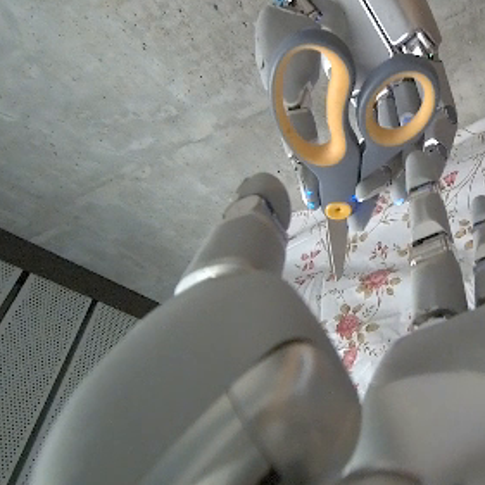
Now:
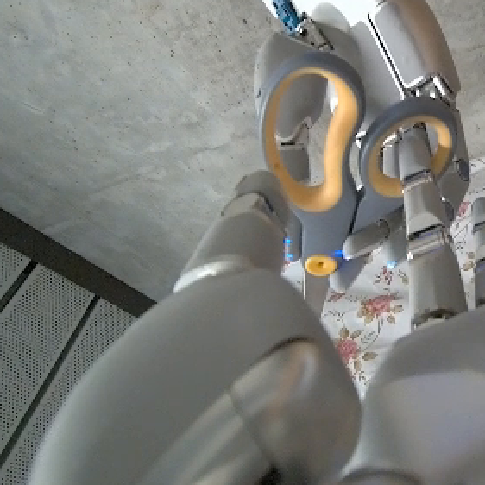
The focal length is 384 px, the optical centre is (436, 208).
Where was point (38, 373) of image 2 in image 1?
[45, 380]
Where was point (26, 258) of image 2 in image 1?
[18, 268]
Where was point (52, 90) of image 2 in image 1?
[24, 95]
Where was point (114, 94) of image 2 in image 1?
[89, 93]
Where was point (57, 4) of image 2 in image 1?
[18, 3]
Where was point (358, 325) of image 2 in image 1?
[358, 300]
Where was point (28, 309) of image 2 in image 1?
[26, 319]
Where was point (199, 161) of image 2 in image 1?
[183, 155]
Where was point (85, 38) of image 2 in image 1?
[52, 38]
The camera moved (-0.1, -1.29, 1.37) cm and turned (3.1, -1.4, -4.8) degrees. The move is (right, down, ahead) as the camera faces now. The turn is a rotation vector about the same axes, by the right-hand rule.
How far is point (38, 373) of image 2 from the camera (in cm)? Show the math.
Same point in image 1: (45, 380)
Lens distortion: small, but non-square pixels can throw off triangulation
Depth ≈ 111.8 cm
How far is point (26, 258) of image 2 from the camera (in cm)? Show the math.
Same point in image 1: (18, 268)
Lens distortion: small
With the camera's turn undone = (18, 268) rotated by (-3.1, 1.4, 4.8) degrees = (31, 253)
Parallax in x = 31 - 26 = 5 px, too small to triangulate
Depth ≈ 115.2 cm
